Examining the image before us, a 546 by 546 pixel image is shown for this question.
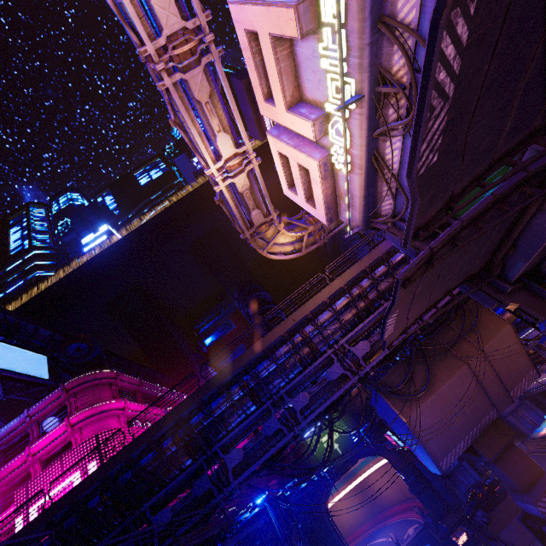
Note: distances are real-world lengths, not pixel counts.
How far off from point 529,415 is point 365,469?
1370 inches

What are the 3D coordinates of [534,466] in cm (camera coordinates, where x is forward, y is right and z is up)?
(1758, 1684, -1244)

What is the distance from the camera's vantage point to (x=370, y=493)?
60.5 meters

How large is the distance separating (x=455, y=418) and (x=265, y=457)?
13.0 metres

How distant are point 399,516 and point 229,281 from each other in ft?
197

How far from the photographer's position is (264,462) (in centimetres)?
1594

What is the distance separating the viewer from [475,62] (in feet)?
7.54

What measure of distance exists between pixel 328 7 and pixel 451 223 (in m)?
7.15

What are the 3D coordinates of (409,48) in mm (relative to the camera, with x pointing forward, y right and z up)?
(5961, 2990, 4908)

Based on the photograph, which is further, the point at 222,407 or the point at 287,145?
the point at 222,407

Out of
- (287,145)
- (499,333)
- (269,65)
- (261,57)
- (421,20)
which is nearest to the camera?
(421,20)

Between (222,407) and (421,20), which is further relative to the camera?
(222,407)

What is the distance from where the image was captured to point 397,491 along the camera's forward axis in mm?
52656

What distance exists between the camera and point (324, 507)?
4278cm

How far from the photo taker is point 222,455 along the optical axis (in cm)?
1611

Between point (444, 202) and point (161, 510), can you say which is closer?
point (444, 202)

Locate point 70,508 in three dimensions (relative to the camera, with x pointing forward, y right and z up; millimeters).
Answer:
(15562, -11550, -13398)

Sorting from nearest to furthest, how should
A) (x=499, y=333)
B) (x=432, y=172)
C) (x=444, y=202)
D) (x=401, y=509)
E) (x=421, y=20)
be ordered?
(x=432, y=172) → (x=444, y=202) → (x=421, y=20) → (x=499, y=333) → (x=401, y=509)

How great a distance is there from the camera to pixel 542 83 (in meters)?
3.32

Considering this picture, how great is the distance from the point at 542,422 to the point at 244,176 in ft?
167

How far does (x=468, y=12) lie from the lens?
1.89 metres

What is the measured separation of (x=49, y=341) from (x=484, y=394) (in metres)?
50.6

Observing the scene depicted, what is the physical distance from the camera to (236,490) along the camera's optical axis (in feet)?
49.2
